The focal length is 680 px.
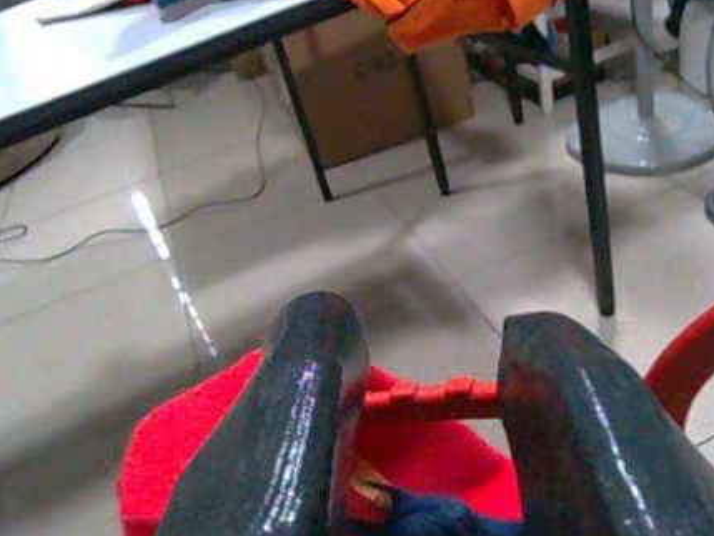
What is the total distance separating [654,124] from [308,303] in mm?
1515

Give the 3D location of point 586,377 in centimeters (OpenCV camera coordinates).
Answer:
(2.5, 1.2, 7.3)

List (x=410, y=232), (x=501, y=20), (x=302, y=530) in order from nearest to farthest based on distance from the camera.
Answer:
1. (x=302, y=530)
2. (x=501, y=20)
3. (x=410, y=232)

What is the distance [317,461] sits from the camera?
2.52 inches

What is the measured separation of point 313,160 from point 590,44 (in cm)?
73.4

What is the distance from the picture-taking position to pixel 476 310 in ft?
3.81

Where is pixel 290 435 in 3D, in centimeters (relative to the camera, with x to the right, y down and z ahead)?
(-0.6, 1.6, 6.6)

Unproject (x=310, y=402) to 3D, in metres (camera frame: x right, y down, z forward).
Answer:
(-0.005, 0.014, 0.069)

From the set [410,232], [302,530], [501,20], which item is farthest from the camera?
[410,232]

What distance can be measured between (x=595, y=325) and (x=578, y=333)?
3.473ft

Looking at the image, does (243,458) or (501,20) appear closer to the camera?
(243,458)

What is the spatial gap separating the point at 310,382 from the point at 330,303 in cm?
2.1

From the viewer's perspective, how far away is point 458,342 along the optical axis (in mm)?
1113

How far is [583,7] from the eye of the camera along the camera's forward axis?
841mm

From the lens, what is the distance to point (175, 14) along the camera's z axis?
732mm

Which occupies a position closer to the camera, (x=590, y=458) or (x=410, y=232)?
(x=590, y=458)

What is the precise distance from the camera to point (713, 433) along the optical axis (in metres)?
0.90

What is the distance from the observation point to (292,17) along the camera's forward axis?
26.41 inches

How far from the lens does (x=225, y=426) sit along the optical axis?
71 millimetres

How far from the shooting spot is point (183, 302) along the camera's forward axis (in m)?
1.39

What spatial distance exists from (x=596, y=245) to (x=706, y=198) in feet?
1.22

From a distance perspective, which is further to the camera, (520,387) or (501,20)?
(501,20)
